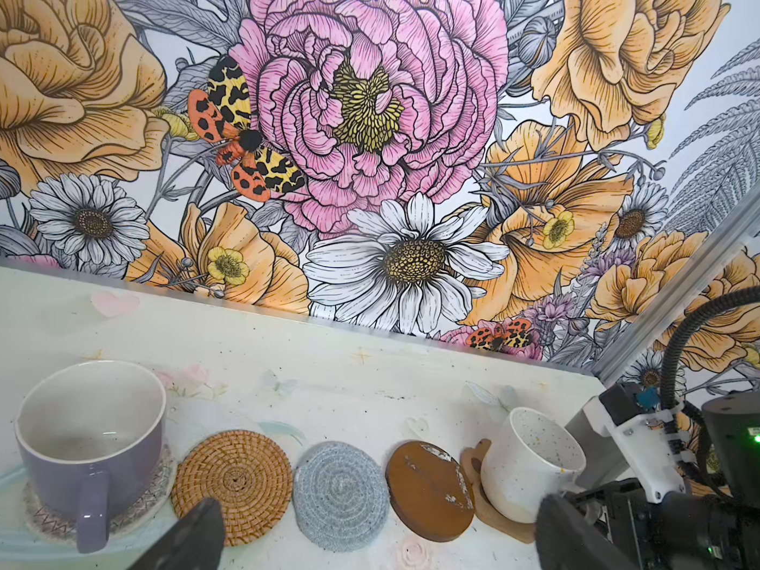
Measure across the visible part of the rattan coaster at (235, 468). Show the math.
True size ≈ 10.7 cm
Edges: (187, 455), (283, 514)
Size in the image = √((283 - 187)² + (514 - 455)²) = 113 px
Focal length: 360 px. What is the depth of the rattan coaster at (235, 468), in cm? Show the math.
Distance from the camera = focal length · true size / size in the image = 360 · 10.7 / 113 = 34.1 cm
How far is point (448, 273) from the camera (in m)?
0.634
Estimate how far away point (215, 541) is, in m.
0.092
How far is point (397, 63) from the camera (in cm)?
44.4
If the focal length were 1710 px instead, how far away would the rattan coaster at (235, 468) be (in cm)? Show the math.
Distance from the camera = focal length · true size / size in the image = 1710 · 10.7 / 113 = 161.9 cm
